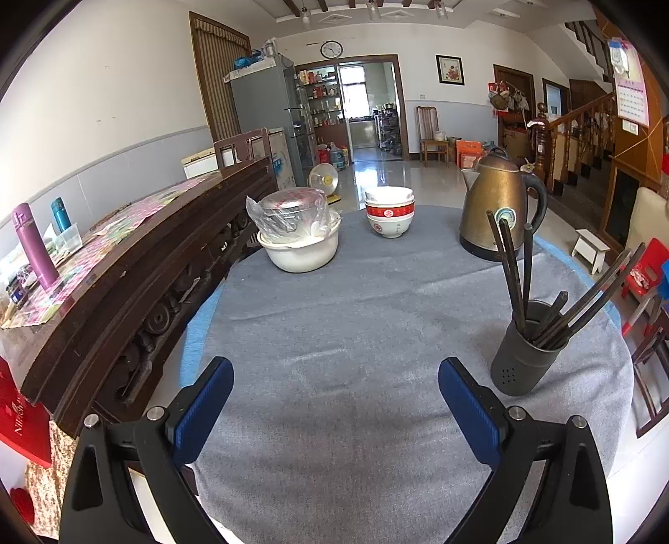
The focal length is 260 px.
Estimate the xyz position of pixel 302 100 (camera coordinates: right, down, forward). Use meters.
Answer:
(-0.444, -2.645, 2.908)

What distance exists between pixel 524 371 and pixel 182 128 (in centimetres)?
238.0

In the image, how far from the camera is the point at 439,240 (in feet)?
1.88

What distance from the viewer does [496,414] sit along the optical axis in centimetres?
6.5

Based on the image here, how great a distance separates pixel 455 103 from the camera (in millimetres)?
3268

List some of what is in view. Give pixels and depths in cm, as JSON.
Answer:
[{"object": "bagged lid", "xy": [297, 234], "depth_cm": 46.9}, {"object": "dark wooden sideboard", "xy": [126, 268], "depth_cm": 31.1}, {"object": "dark grey holder cup", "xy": [525, 352], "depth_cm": 21.1}, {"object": "bronze kettle", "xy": [498, 209], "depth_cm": 41.8}]

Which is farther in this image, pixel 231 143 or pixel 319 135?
pixel 319 135

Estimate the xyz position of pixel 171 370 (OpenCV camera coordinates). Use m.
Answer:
(-0.297, 0.151, 0.383)

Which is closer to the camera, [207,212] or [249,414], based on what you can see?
[249,414]

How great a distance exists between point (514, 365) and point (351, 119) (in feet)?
15.64

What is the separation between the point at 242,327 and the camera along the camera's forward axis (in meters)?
0.43

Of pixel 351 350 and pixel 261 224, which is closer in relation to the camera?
pixel 351 350

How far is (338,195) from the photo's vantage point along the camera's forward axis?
2.76 meters

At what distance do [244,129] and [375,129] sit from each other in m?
2.62

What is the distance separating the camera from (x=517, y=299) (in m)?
0.19

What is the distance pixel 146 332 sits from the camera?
364 mm

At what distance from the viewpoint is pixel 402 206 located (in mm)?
534

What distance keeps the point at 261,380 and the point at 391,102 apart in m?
4.83
